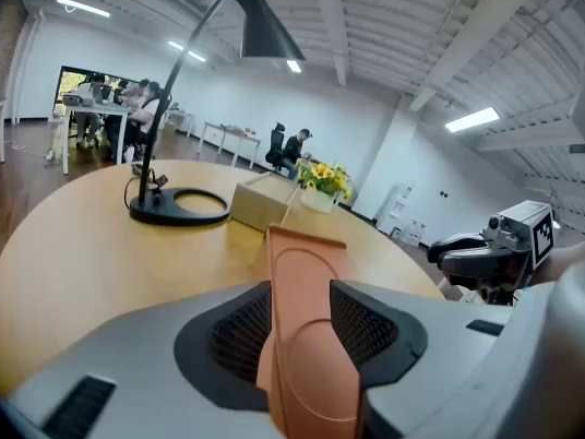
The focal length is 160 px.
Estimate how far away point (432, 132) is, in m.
3.281
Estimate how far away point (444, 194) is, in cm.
347.5
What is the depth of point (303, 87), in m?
3.764
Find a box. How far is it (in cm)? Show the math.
Location: (262, 202)
Opposite edges: (236, 188), (287, 211)
Size in pixels = sqrt((287 - 236)^2 + (211 - 188)^2) = 56 px
Physical size ≈ 10.8 cm
Depth = focal length * physical size / size in pixels = 160 * 10.8 / 56 = 30.9 cm
